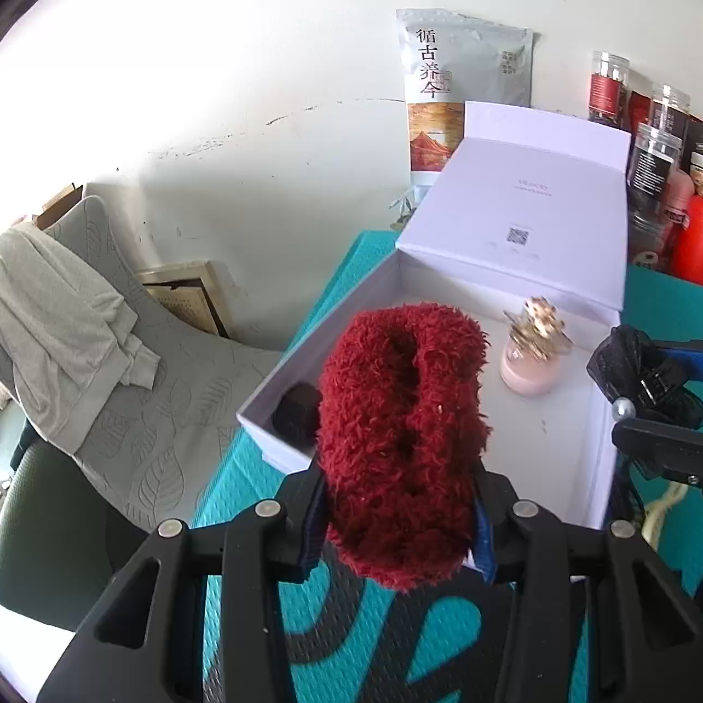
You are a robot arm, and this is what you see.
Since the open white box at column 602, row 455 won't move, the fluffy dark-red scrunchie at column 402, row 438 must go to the right in the image to meet it.
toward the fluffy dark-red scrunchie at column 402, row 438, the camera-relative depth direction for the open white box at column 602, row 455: closer
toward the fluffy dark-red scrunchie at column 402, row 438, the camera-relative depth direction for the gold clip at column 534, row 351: closer
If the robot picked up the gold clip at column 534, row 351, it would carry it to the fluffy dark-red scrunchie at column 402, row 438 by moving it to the left in the frame.
